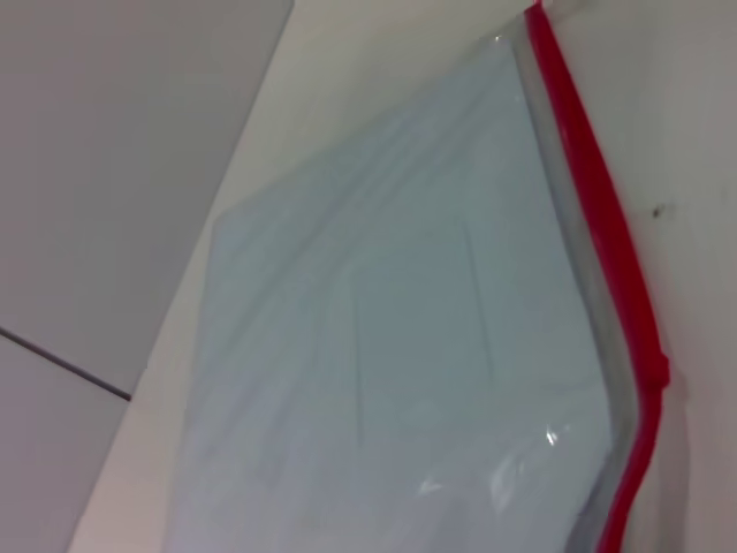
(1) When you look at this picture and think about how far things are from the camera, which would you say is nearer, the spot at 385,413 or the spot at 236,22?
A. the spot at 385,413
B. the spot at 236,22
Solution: A. the spot at 385,413
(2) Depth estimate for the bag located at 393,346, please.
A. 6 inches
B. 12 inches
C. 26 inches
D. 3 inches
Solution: B. 12 inches
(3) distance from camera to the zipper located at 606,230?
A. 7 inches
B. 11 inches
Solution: B. 11 inches
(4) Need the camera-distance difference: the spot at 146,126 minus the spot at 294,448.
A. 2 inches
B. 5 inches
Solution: B. 5 inches
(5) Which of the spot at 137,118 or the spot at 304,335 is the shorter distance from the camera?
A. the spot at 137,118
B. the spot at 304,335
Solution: B. the spot at 304,335
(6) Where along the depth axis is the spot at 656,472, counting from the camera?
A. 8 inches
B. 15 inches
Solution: A. 8 inches
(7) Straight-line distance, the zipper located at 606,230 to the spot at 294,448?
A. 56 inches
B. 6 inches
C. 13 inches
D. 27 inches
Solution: B. 6 inches
